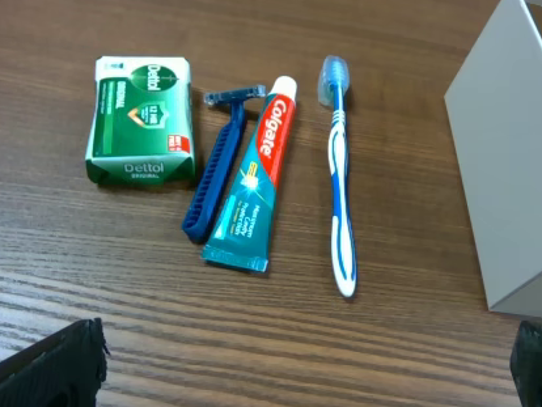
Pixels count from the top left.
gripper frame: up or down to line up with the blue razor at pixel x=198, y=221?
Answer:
Down
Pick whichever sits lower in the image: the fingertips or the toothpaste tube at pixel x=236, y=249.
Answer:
The fingertips
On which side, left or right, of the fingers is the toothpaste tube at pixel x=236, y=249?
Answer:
Left
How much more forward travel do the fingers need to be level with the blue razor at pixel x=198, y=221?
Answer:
12.8cm
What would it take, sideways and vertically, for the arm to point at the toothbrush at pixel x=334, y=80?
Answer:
1.7cm right / 0.9cm up
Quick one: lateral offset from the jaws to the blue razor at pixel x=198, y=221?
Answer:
6.1cm left
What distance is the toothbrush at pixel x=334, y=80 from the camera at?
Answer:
30.6cm
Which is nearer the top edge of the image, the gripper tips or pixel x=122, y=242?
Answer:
Pixel x=122, y=242
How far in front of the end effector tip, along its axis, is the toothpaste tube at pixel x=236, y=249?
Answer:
11.9cm
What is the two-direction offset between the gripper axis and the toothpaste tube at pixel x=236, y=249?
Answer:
4.0cm left / 5.6cm down
